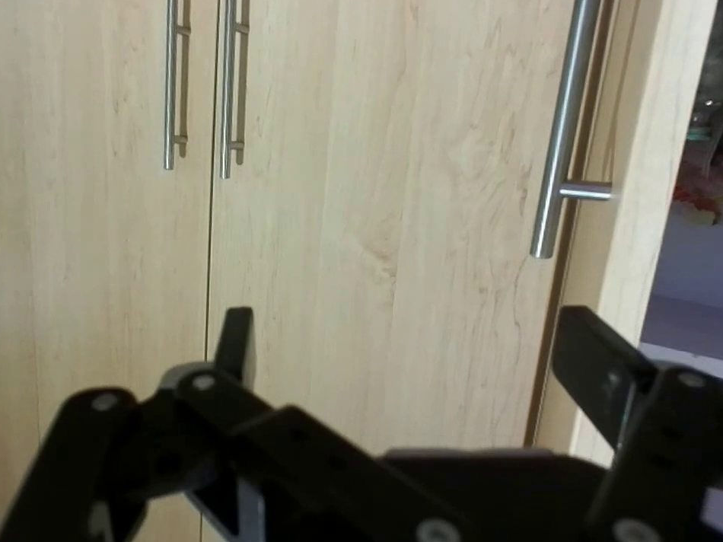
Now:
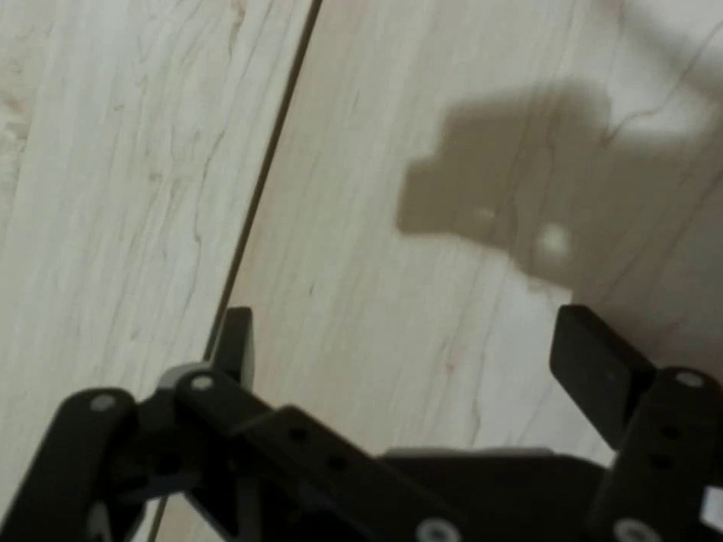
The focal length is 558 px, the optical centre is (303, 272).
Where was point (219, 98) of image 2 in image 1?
[519, 240]
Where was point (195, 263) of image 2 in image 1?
[517, 338]
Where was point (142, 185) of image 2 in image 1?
[475, 295]
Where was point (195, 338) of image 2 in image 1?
[525, 384]
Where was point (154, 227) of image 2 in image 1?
[487, 319]
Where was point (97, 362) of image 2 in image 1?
[461, 404]
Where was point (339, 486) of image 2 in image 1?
on the gripper
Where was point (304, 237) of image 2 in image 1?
hidden
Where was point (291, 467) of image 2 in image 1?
on the gripper
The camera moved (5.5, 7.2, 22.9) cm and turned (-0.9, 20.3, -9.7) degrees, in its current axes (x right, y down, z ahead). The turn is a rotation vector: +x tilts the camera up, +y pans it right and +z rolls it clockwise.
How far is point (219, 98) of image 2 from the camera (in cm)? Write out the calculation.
Same point in image 1: (519, 240)
Lens distortion: small
With the camera's turn undone = (519, 240) rotated by (0.9, -20.3, 9.7) degrees = (315, 252)
Shift in y = 252 - 98 = 154 px
Pixels from centre = 252 - 272 = -20 px
Depth = (focal length * move down - pixels from centre * move ahead) / shift = (558 * 7.2 - (-20) * 22.9) / 154 = (4017.6 - (-458)) / 154 = 4475.6 / 154 = 29.1 cm
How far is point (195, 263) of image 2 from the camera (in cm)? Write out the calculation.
Same point in image 1: (517, 338)
Lens distortion: small
With the camera's turn undone = (517, 338) rotated by (0.9, -20.3, 9.7) degrees = (298, 342)
Shift in x = 298 - 195 = 103 px
Pixels from centre = 298 - 303 = -5 px
Depth = (focal length * move right - pixels from centre * move ahead) / shift = (558 * 5.5 - (-5) * 22.9) / 103 = (3069 - (-114.5)) / 103 = 3183.5 / 103 = 30.9 cm
